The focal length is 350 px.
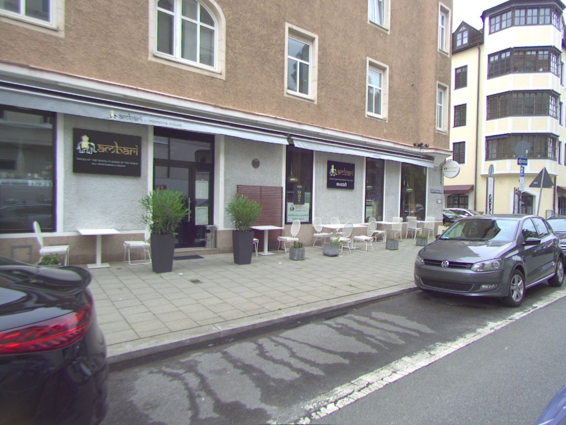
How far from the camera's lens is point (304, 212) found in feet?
37.7

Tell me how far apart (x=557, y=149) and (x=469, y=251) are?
28.8 m

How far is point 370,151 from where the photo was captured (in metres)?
12.9

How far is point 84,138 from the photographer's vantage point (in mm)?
7695

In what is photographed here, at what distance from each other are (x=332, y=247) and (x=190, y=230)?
3899 mm

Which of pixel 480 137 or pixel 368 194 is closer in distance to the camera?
pixel 368 194

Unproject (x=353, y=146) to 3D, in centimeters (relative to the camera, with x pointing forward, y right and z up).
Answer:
(1228, 248, 225)

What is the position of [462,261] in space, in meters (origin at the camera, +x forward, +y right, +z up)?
(5.56, 2.90, -0.76)

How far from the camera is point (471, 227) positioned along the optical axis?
7522 mm

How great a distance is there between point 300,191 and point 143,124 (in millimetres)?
4998

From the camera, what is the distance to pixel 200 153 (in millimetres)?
14051

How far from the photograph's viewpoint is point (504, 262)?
5.29 meters

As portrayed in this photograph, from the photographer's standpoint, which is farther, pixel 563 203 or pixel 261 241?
pixel 563 203

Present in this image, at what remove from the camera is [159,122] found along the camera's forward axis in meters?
8.31

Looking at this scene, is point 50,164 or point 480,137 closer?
point 50,164

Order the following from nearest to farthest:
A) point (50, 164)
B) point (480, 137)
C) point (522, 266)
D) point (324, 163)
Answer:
point (522, 266) < point (50, 164) < point (324, 163) < point (480, 137)

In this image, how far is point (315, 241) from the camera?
38.3 feet

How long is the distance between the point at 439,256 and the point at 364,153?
731cm

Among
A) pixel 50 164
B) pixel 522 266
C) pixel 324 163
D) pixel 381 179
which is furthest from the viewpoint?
pixel 381 179

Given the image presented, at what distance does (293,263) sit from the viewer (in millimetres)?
8518

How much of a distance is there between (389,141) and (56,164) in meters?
11.0

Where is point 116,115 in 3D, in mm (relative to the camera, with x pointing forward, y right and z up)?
(7814, -3636, 2044)

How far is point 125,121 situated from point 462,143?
2948 cm
